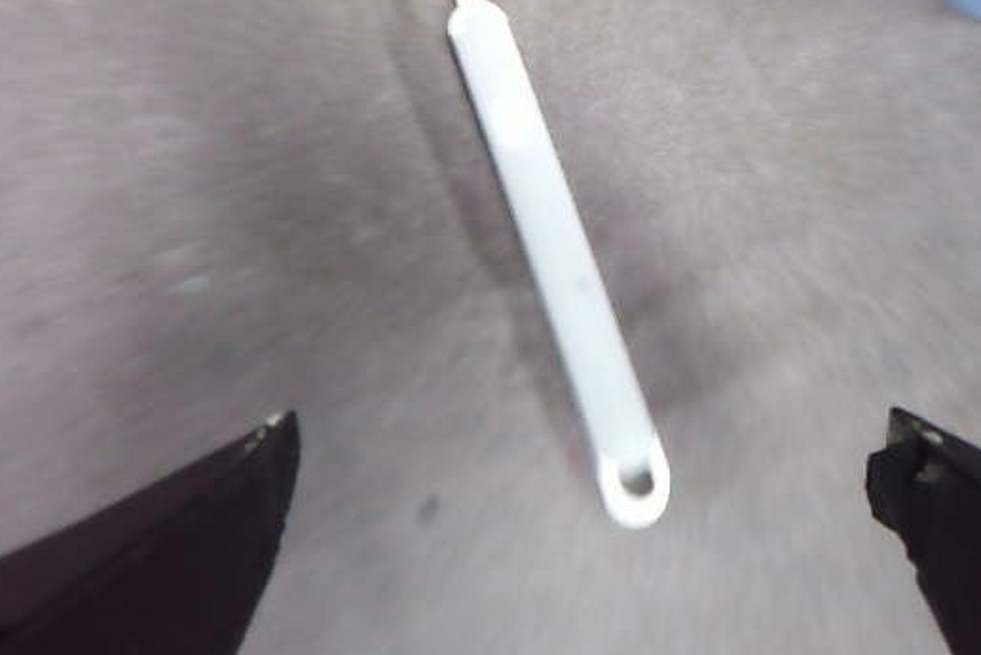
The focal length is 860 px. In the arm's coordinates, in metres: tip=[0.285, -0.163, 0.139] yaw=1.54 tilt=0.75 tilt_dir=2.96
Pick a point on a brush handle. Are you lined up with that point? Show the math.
Brush handle: pixel (551, 240)
Spot straight below the gripper: (535, 520)
Gap right in the image ~ 0.003 m
Gap up in the image ~ 0.080 m
Image right, in the arm's axes = (cos(yaw), sin(yaw)) = (cos(1.54), sin(1.54)) = (0.031, 1.000)
Image up, in the arm's axes = (-sin(yaw), cos(yaw)) = (-1.000, 0.031)
Move = gap right * image right + gap up * image up = 0.003 * (0.031, 1.000) + 0.080 * (-1.000, 0.031) = (-0.080, 0.005) m
Goal = tip + move = (0.285, -0.163) + (-0.080, 0.005) = (0.205, -0.158) m
Length of the move = sqrt((-0.080)**2 + 0.005**2) = 0.080 m
Lined up (within 0.02 m)? 0.080 >= 0.02, so no
